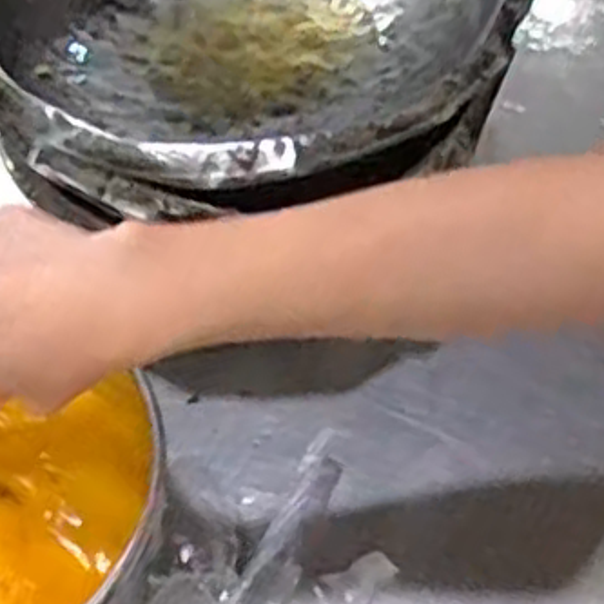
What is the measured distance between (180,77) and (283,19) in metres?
0.077

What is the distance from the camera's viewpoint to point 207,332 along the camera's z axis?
0.377m

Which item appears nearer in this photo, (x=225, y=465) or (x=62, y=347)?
(x=62, y=347)

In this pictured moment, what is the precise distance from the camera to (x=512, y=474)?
23.83 inches

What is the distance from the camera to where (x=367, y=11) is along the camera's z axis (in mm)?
650

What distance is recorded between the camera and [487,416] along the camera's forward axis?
622 mm

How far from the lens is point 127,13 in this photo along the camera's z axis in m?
0.646

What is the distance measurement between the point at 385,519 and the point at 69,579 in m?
0.171

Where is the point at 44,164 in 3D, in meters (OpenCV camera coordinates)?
(-0.119, -0.063, 0.495)

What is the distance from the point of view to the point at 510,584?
555 mm

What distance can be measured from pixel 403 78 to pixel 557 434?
0.712 feet

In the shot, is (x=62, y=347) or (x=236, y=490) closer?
(x=62, y=347)

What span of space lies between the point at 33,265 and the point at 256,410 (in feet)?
0.838

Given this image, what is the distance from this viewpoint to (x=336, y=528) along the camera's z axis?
1.845ft

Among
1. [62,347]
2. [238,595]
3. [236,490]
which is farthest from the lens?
[236,490]

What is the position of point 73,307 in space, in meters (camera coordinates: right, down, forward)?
(-0.081, 0.002, 0.377)

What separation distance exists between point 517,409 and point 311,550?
0.504 ft

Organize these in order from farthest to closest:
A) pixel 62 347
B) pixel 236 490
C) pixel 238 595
pixel 236 490 > pixel 238 595 > pixel 62 347

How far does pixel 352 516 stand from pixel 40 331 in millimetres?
247

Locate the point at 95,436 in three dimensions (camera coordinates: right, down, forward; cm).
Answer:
(-10.7, 6.9, 54.2)

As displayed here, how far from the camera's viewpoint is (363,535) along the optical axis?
56.2cm

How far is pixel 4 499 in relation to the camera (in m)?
0.533
